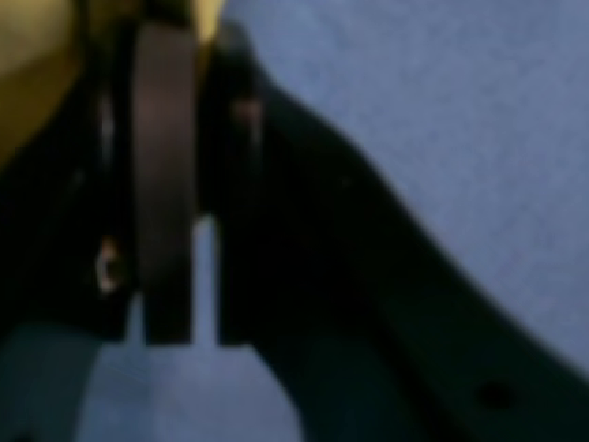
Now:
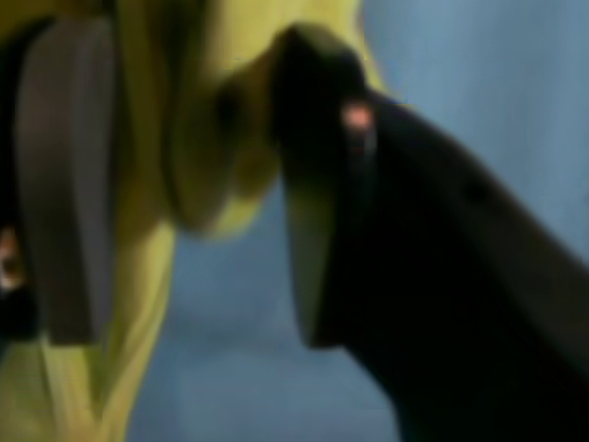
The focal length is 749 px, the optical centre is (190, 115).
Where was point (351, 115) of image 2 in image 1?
on the gripper
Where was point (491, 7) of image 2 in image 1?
out of view
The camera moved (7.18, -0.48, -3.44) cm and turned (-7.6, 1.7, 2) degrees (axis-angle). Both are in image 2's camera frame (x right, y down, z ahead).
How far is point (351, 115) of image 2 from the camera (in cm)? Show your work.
In image 1: it moves with the camera, so can't triangulate
Depth ~ 8.6 cm
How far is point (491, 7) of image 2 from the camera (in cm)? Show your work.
In image 1: out of view, so can't triangulate
Depth ~ 20.9 cm
